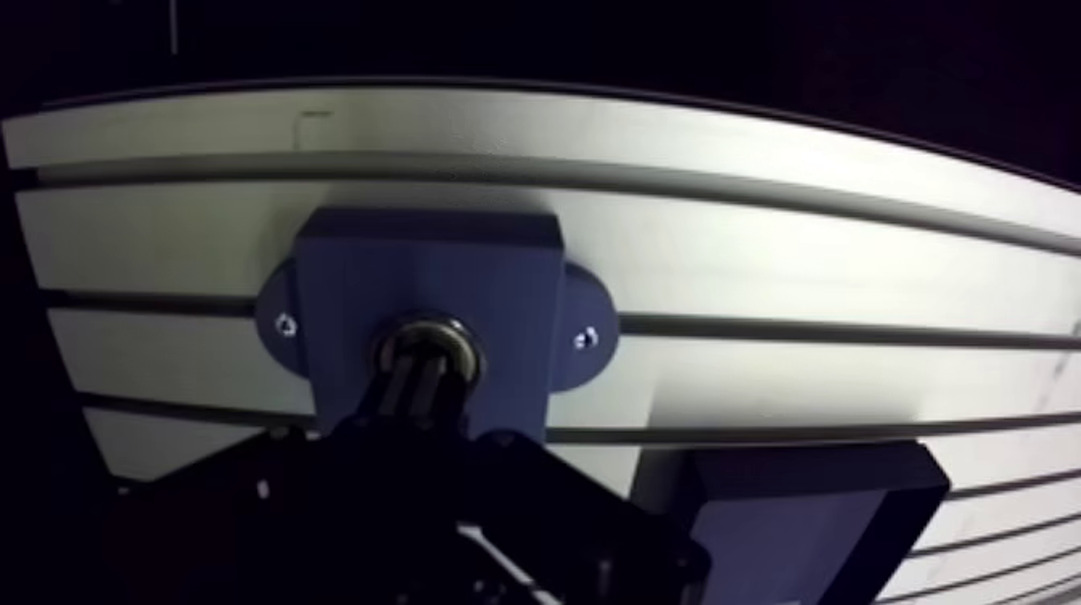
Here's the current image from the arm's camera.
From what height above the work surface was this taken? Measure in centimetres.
The camera is at 17.7 centimetres.
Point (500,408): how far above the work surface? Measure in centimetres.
Its height is 2.4 centimetres.
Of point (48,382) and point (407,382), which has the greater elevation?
Point (407,382) is higher.
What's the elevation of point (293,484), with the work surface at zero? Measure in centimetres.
Its height is 9.9 centimetres.
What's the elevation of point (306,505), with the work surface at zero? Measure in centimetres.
Its height is 10.5 centimetres.
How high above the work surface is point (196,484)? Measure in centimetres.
Its height is 9.6 centimetres.
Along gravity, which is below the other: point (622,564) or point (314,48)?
It's point (314,48).
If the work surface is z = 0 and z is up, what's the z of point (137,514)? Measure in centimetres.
Its height is 10.8 centimetres.
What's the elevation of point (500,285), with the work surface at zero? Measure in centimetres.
It's 2.4 centimetres up.
